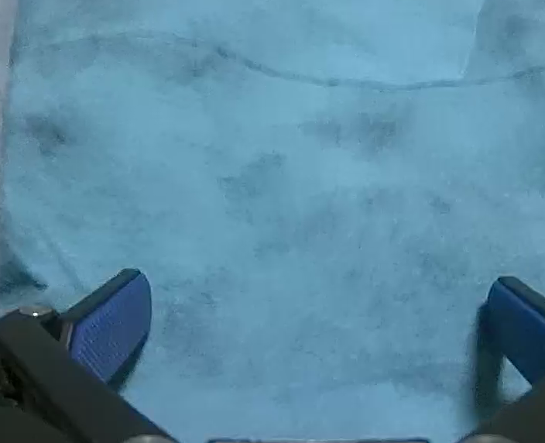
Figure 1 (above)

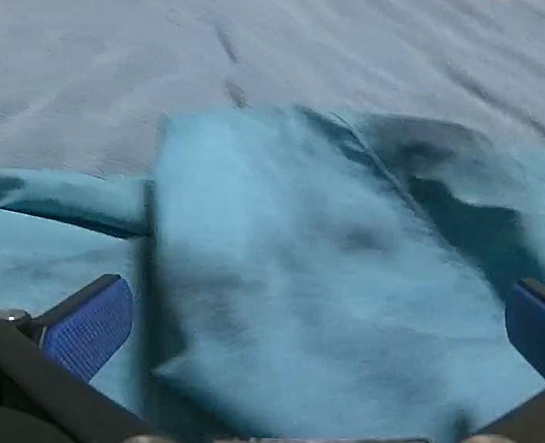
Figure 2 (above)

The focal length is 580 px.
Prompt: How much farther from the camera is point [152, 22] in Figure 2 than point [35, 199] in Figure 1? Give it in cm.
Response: 42.1

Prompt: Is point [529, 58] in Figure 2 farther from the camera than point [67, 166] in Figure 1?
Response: yes

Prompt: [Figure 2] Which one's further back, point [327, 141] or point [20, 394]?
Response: point [327, 141]

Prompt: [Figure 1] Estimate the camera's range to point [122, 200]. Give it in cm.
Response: 20.4

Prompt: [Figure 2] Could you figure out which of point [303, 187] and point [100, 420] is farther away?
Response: point [303, 187]

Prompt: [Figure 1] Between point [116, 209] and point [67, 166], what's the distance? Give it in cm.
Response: 2.7

